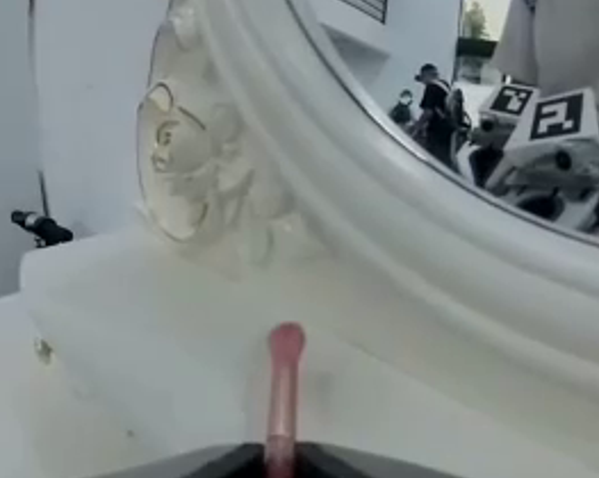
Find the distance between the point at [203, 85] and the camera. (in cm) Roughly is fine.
21 centimetres.
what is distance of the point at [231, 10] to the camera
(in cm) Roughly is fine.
18 centimetres.
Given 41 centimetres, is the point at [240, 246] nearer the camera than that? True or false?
True.
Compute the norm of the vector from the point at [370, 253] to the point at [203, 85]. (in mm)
153 millimetres.
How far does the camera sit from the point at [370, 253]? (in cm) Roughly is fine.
16 centimetres.
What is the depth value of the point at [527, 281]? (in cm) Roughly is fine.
11 centimetres.
